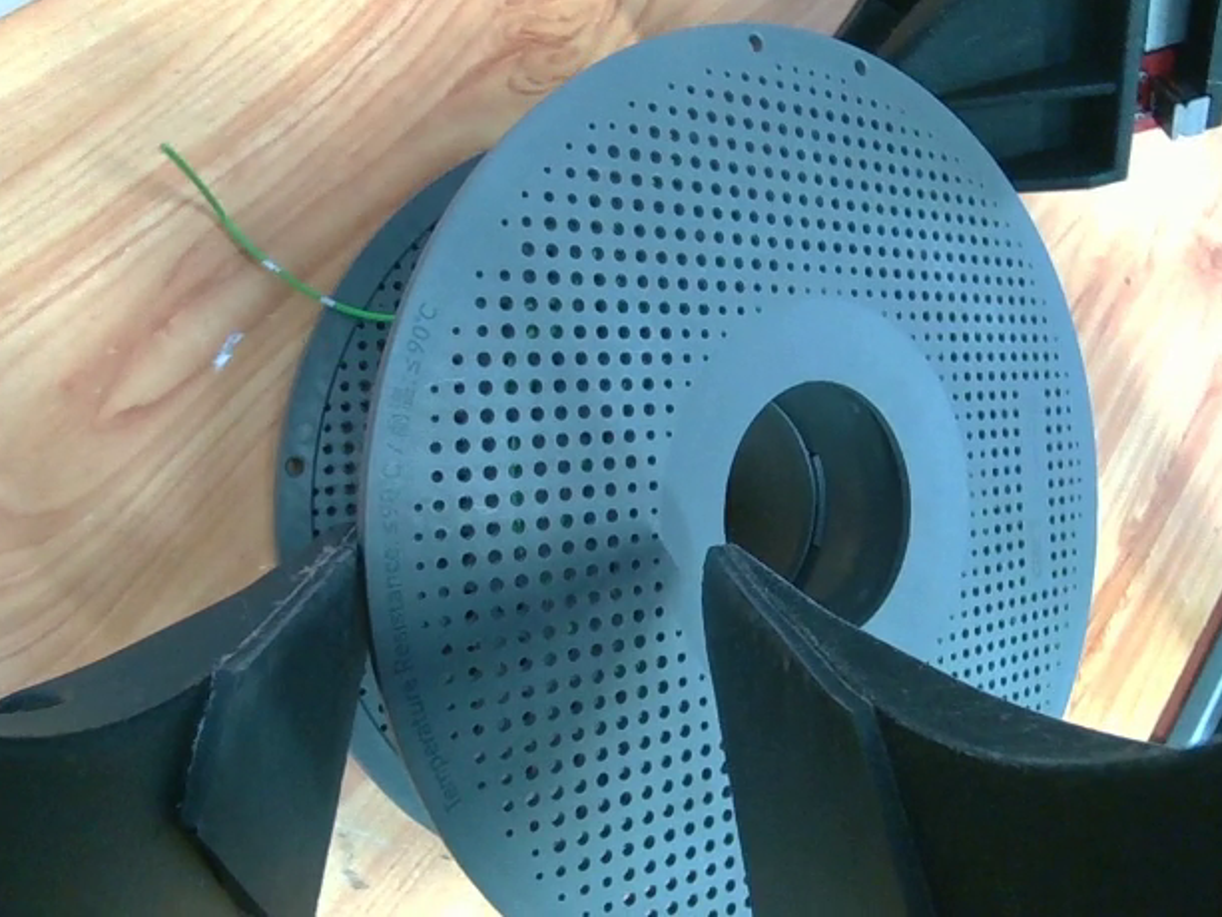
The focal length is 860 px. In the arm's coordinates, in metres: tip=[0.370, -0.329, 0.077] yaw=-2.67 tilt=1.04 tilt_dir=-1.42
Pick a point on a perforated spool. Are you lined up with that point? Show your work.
Perforated spool: pixel (736, 230)
Going straight down, the gripper lands at: (539, 554)
Error right in the picture ≈ 0.035 m
Error up in the picture ≈ 0.061 m
Picture right, in the arm's axes = (cos(yaw), sin(yaw)) = (cos(-2.67), sin(-2.67)) = (-0.891, -0.454)
Picture up, in the arm's axes = (-sin(yaw), cos(yaw)) = (0.454, -0.891)
Move = error right × picture right + error up × picture up = 0.035 × (-0.891, -0.454) + 0.061 × (0.454, -0.891) = (-0.003, -0.070) m
Goal = tip + move = (0.370, -0.329) + (-0.003, -0.070) = (0.367, -0.399) m
Length of the move = √((-0.003)² + (-0.070)²) = 0.070 m
Lined up (within 0.02 m)? 0.070 ≥ 0.02, so no
